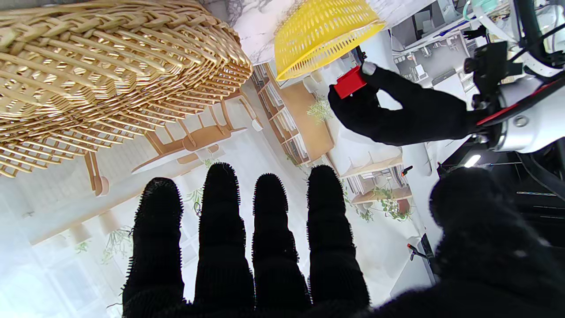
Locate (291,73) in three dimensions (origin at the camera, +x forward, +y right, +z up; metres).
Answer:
(0.449, 0.028, 0.165)

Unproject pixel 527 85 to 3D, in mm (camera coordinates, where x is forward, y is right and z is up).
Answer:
(238, 252, 77)

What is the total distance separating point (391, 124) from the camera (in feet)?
0.947

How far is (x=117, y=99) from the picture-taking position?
0.324 metres

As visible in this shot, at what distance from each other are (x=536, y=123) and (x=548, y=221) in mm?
4610

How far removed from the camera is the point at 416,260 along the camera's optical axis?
1302mm

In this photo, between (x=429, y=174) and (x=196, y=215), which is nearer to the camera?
(x=196, y=215)

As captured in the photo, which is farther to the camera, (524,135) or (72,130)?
(72,130)

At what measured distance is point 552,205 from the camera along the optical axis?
310.9cm

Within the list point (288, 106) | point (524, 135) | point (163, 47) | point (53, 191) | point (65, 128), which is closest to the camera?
point (163, 47)

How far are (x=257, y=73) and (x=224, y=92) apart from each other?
2.311 ft

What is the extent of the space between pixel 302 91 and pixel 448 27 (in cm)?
198.7

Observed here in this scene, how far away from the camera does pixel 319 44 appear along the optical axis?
0.317 metres

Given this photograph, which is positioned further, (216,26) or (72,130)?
(72,130)

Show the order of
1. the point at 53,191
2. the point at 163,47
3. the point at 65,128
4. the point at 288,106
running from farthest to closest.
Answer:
the point at 288,106
the point at 53,191
the point at 65,128
the point at 163,47

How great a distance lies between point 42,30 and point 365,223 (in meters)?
1.211

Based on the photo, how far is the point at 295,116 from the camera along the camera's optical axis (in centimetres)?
105.7

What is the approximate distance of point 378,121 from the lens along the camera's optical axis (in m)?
0.295

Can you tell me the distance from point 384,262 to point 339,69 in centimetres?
97.1

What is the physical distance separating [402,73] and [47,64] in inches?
97.26

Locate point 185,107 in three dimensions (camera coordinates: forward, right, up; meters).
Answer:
(0.369, -0.139, 0.083)

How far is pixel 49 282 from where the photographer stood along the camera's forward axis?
48.7 centimetres

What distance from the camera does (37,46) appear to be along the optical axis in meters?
0.143
